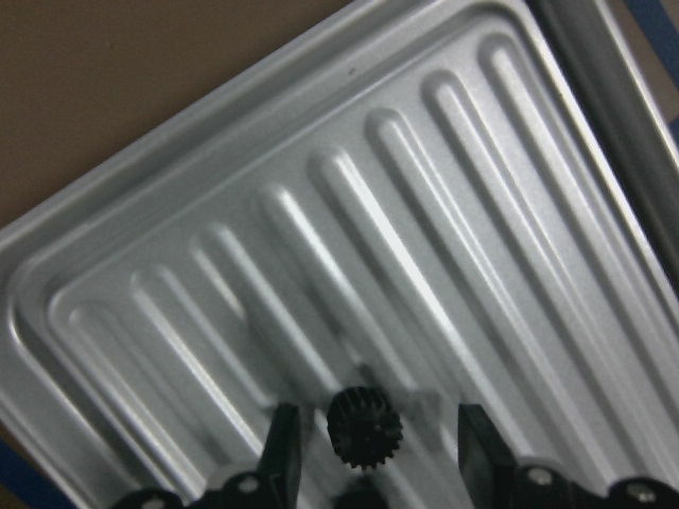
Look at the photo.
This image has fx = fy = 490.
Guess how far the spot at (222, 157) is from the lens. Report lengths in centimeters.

about 13.8 centimeters

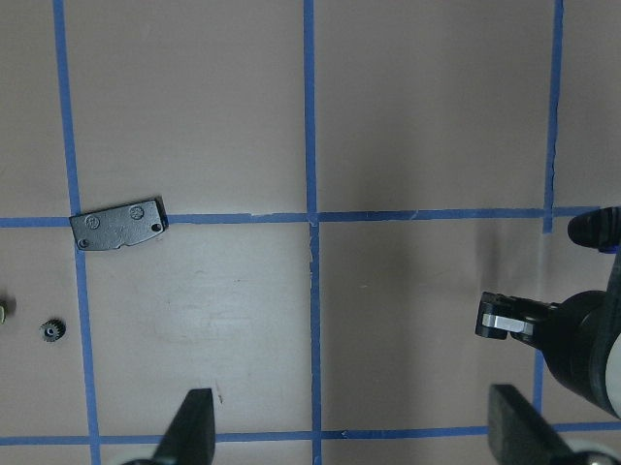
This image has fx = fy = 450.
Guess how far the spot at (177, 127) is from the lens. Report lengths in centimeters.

about 44.6 centimeters

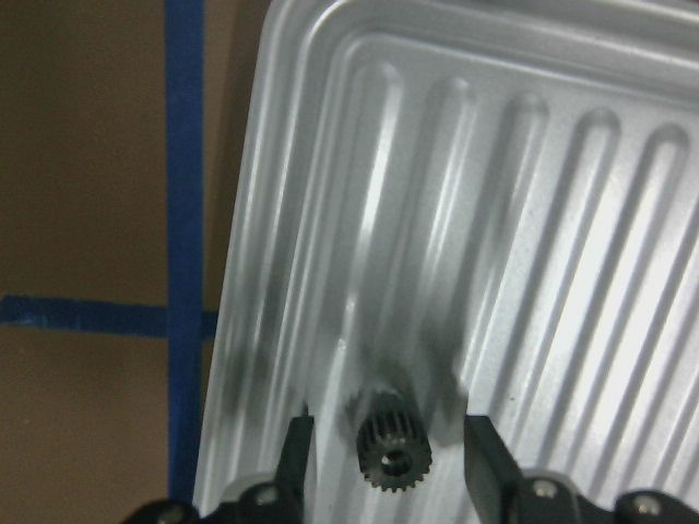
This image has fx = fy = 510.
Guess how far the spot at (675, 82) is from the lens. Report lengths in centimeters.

about 13.2 centimeters

